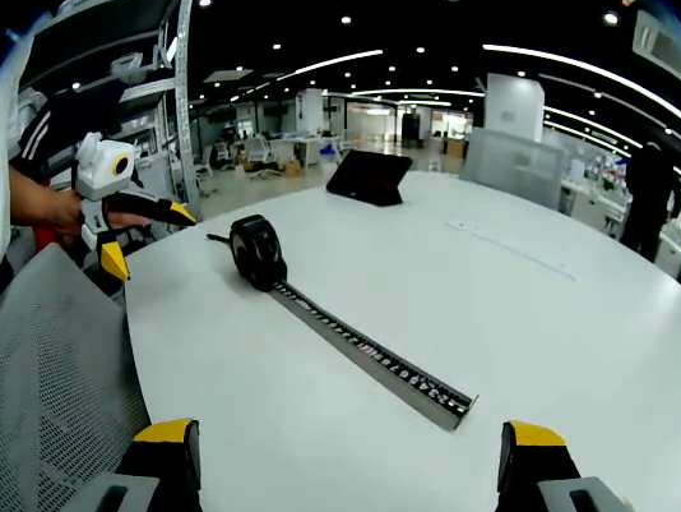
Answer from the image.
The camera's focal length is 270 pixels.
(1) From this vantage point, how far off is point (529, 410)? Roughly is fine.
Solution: 160 millimeters.
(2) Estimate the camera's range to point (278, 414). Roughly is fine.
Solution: 178 millimeters.
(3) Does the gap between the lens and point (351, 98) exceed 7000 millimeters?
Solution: No.
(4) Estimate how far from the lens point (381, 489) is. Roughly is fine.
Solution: 123 millimeters.
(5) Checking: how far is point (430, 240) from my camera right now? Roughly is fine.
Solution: 445 millimeters.
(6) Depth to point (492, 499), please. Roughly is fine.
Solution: 102 millimeters.
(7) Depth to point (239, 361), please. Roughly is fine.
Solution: 224 millimeters.
